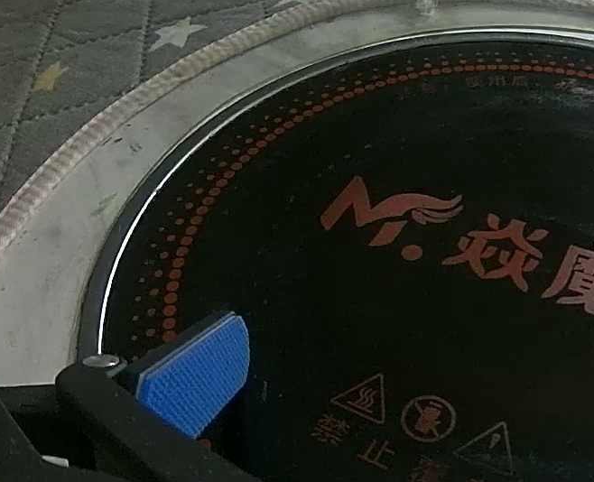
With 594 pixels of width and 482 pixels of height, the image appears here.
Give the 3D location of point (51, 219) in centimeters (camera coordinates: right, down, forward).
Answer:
(-8.3, -0.5, 21.5)

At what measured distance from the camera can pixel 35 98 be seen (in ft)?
0.87

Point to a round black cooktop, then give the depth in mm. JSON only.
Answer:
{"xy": [512, 206], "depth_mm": 184}

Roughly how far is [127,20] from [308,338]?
207 mm

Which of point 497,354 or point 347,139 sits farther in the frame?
point 347,139

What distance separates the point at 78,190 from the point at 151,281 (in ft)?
0.18

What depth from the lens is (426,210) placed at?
0.19 m

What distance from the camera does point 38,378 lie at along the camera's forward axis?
0.558ft

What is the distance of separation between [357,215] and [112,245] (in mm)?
76

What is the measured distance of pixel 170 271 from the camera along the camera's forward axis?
191 millimetres

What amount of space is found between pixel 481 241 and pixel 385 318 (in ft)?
0.12

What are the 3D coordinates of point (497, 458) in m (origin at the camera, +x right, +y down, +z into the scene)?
(0.040, 0.047, 0.133)

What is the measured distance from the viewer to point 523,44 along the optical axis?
0.24 meters

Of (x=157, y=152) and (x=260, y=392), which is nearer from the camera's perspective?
(x=260, y=392)

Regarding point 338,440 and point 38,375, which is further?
point 38,375

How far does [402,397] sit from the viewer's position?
0.490 ft

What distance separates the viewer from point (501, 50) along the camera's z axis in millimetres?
241

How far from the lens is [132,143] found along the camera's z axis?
0.24 metres
